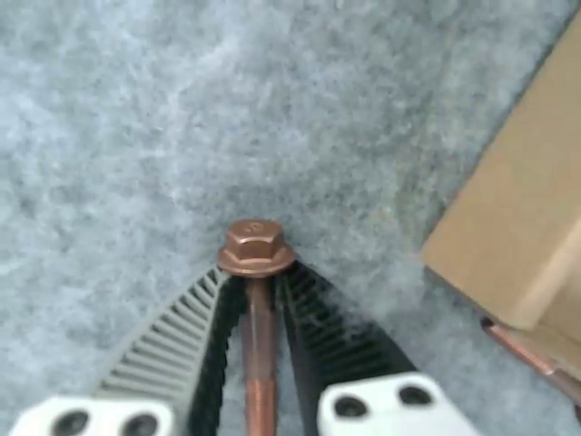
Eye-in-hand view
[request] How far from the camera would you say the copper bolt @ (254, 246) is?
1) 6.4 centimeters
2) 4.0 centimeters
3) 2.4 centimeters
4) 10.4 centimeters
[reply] 4) 10.4 centimeters
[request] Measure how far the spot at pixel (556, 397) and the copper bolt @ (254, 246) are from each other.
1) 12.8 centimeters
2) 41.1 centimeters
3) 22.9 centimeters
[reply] 1) 12.8 centimeters
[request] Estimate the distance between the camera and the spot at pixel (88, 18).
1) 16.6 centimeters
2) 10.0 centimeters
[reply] 2) 10.0 centimeters
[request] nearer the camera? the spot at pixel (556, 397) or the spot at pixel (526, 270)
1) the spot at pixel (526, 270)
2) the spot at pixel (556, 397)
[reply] 1) the spot at pixel (526, 270)
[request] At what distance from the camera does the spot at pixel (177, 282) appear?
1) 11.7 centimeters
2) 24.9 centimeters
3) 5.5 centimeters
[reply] 1) 11.7 centimeters
